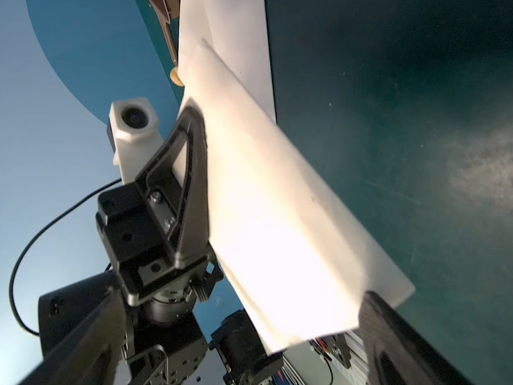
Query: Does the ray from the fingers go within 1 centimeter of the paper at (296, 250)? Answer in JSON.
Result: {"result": false}
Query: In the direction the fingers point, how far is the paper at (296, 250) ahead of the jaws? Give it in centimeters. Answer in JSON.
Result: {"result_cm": 2.2}
